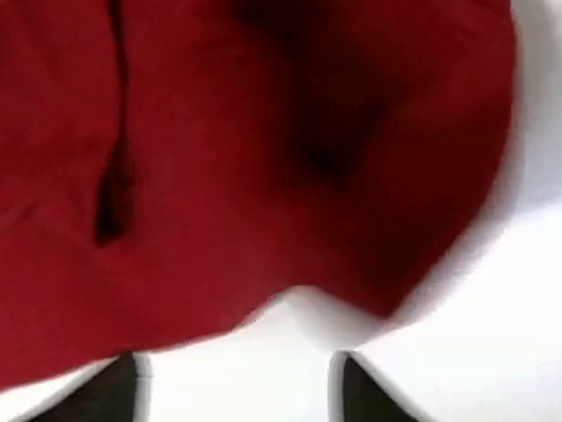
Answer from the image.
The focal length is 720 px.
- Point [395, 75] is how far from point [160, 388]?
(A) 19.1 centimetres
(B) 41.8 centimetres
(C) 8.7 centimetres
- (A) 19.1 centimetres
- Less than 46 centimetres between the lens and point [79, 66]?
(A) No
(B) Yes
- (B) Yes
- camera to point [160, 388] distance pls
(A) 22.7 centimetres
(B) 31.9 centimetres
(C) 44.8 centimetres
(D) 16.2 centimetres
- (B) 31.9 centimetres
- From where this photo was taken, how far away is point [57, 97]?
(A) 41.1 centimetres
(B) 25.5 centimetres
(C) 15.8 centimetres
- (B) 25.5 centimetres
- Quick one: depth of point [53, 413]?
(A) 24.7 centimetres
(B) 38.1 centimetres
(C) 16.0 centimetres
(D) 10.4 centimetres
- (D) 10.4 centimetres
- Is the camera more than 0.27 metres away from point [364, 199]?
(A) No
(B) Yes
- (A) No
